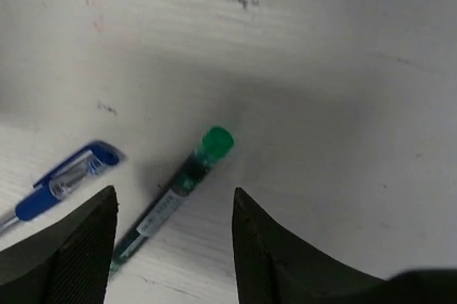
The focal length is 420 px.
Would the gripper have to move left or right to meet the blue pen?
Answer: left
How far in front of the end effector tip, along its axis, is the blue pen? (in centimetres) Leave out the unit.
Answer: 1.6
